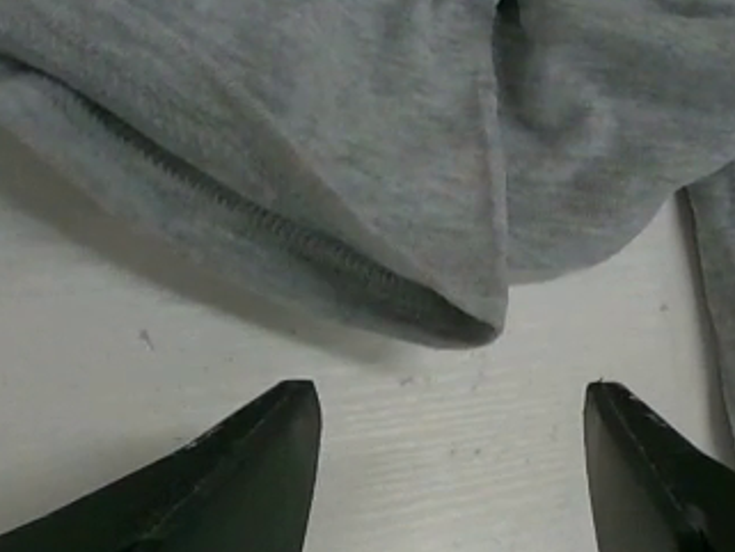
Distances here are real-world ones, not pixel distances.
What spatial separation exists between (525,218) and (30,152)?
0.339ft

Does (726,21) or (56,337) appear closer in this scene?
(56,337)

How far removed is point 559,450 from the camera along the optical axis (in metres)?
0.218

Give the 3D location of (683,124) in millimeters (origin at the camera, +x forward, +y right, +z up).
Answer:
(209, 76, 37)

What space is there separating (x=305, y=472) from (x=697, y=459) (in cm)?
7.0

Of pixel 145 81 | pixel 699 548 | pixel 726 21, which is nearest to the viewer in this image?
pixel 699 548

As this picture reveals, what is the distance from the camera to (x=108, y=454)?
0.605ft

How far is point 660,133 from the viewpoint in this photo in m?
0.208

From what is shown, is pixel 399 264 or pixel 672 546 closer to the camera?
pixel 672 546

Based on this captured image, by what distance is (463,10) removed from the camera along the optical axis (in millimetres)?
198

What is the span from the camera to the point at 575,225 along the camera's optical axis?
0.203 metres

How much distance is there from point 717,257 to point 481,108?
0.079 meters

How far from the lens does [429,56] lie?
0.196 meters

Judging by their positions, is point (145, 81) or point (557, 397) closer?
point (145, 81)

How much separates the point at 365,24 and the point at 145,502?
0.411ft

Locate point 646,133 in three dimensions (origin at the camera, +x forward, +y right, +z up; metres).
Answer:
(0.208, 0.067, 0.034)

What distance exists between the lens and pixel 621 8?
0.207 m

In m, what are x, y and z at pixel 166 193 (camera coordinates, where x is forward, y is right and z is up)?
(0.180, -0.039, 0.016)

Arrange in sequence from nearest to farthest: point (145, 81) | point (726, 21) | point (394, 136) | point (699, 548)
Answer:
point (699, 548)
point (145, 81)
point (394, 136)
point (726, 21)

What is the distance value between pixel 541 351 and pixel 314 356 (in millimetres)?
58

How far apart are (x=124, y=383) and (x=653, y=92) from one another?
13.6 cm

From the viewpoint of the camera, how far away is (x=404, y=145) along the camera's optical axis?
0.633ft

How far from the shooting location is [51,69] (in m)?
0.170
